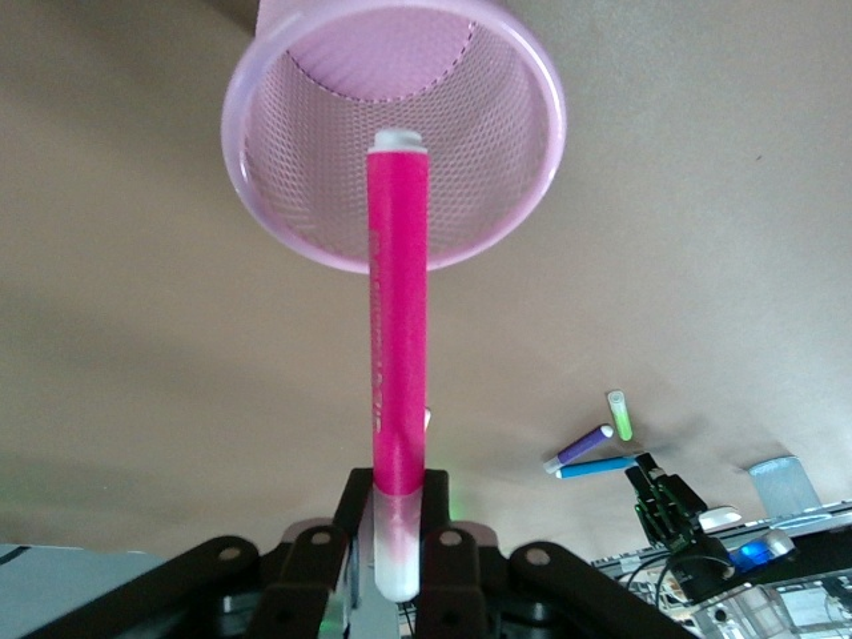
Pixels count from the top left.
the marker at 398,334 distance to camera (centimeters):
13.2
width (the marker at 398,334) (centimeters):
1.5
